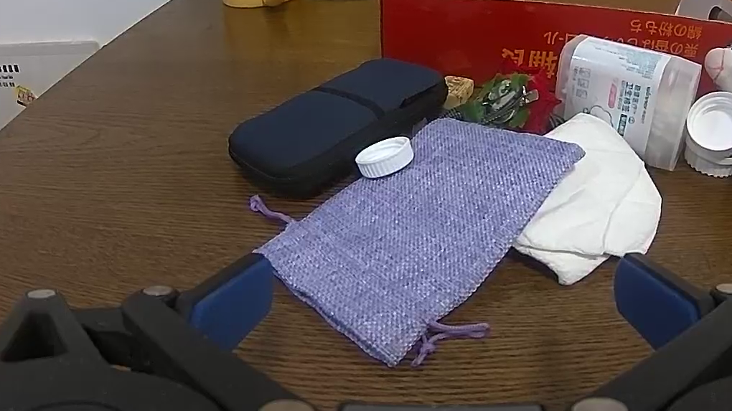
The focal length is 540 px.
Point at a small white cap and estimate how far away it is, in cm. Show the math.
Position in the image: (382, 159)
Opposite edges: (358, 168), (412, 147)
Size in pixels = sqrt((412 - 358)^2 + (168 - 147)^2) = 58 px
Physical size ≈ 2.9 cm
Depth = focal length * physical size / size in pixels = 540 * 2.9 / 58 = 27.0 cm
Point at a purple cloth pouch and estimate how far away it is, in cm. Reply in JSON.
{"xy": [398, 249], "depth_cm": 22.9}
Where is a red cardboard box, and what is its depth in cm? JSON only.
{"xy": [458, 10], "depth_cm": 36.5}
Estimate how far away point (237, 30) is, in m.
0.502
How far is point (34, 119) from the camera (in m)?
0.334
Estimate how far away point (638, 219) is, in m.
0.249
